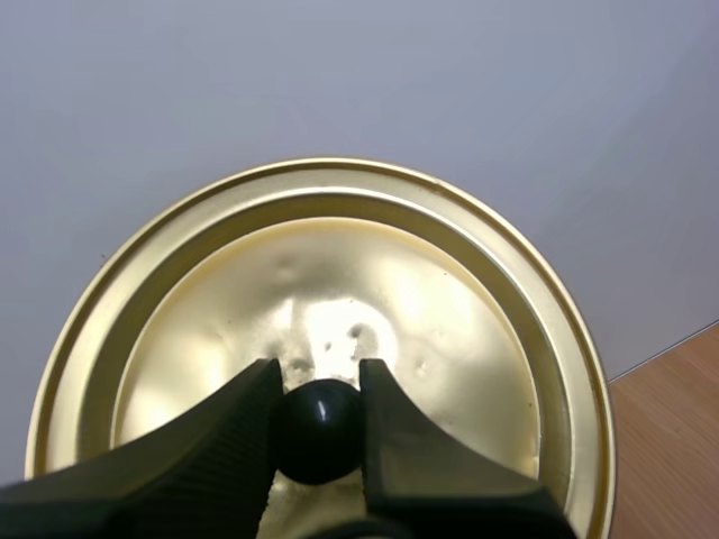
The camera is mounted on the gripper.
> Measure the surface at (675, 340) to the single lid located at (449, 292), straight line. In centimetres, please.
48.3 cm
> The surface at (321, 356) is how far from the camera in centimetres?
14.2 cm
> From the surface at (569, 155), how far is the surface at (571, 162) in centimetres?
0.6 cm
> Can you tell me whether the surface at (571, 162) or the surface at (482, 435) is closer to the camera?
the surface at (482, 435)
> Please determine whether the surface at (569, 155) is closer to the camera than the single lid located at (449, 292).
no
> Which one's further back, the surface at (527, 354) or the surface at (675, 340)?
the surface at (675, 340)
